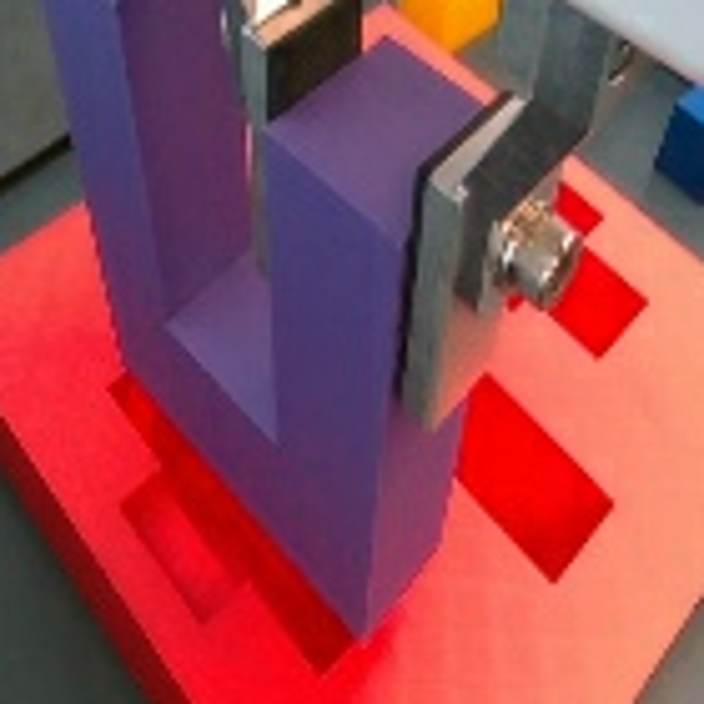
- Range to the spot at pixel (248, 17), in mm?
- 133 mm
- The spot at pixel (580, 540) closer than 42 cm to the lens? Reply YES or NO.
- YES
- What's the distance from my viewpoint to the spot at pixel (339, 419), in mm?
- 157 mm
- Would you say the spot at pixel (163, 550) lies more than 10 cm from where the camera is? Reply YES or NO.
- YES
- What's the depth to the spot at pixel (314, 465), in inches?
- 6.8 in
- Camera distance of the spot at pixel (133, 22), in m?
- 0.162 m
